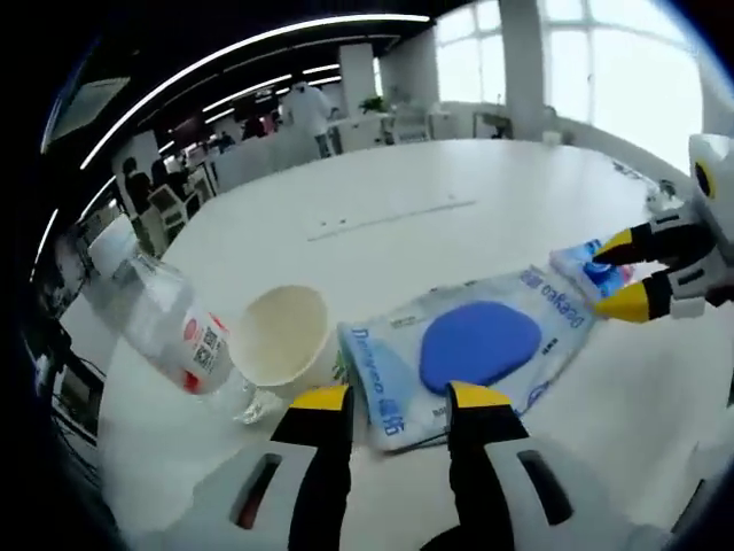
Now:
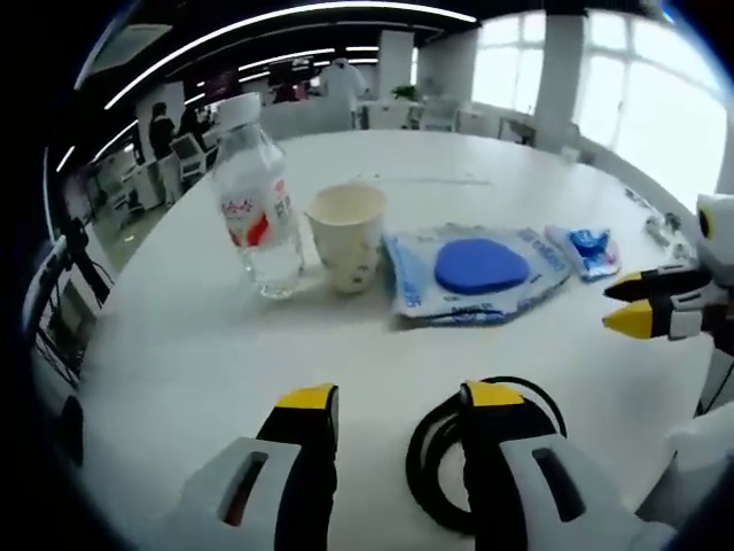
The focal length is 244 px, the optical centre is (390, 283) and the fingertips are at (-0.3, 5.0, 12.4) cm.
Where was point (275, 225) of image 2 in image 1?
[205, 375]
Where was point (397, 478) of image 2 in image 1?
out of view
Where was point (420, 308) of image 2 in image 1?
[404, 434]
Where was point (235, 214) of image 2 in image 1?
[160, 370]
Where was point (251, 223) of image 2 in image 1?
[180, 377]
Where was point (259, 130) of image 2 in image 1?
[142, 264]
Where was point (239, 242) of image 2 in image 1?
[181, 388]
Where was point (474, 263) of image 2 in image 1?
[469, 344]
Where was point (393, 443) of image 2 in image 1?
out of view
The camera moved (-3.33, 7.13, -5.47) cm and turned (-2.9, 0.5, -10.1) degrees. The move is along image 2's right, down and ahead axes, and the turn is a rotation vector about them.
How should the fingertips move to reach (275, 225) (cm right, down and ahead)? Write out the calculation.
Match in image 1: (205, 375)
Lens distortion: too large to triangulate
Depth by eye ~ 16.2 cm
Right of the camera ~ -8.5 cm
Down from the camera ~ -4.2 cm
From the fingertips = (right, down, depth) - fingertips = (-8.5, -4.2, 16.2) - (-0.3, 5.0, 12.4) = (-8.2, -9.2, 3.8) cm
Between the fingers? no
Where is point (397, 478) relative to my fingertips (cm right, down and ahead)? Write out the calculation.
Match in image 1: out of view, so can't triangulate
Depth by eye ~ 11.5 cm
Right of the camera ~ 0.4 cm
Down from the camera ~ 12.0 cm
From the fingertips = (right, down, depth) - fingertips = (0.4, 12.0, 11.5) - (-0.3, 5.0, 12.4) = (0.7, 7.0, -0.9) cm
Between the fingers? no
